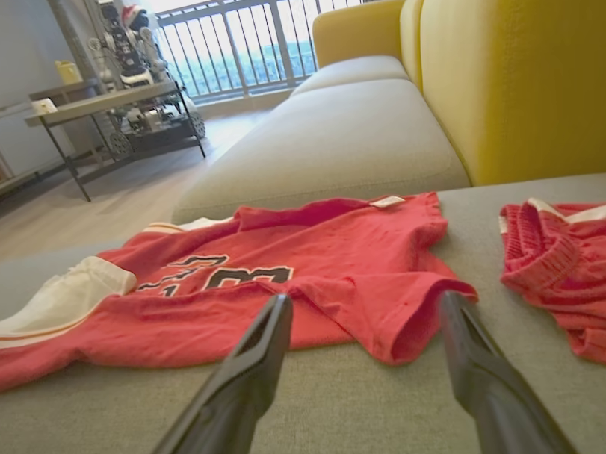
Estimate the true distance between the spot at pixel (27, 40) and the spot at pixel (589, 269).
383.8 cm.
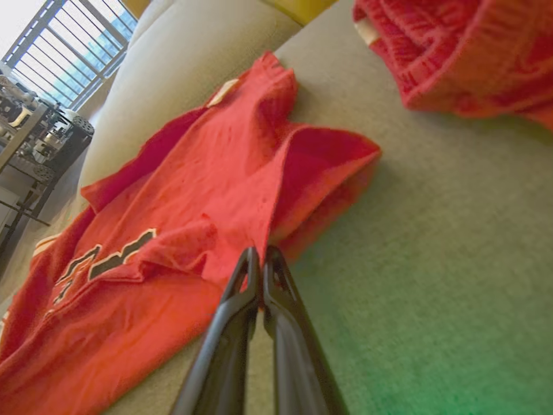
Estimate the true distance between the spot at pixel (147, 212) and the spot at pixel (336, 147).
15.3 cm.
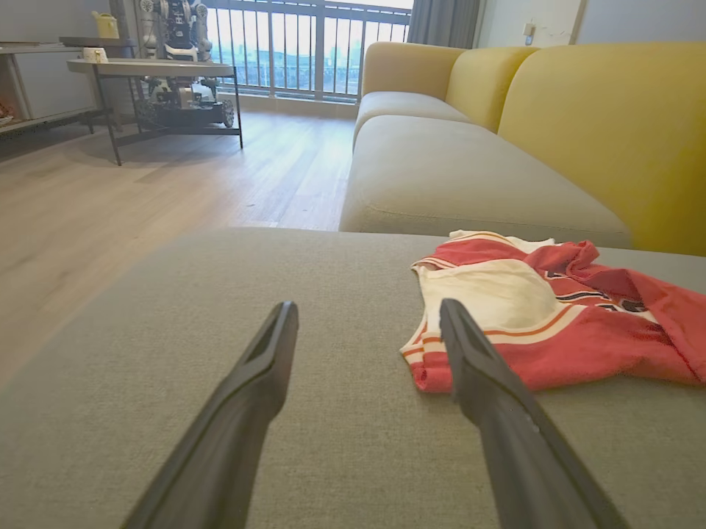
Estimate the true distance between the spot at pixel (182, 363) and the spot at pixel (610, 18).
185.5 cm.
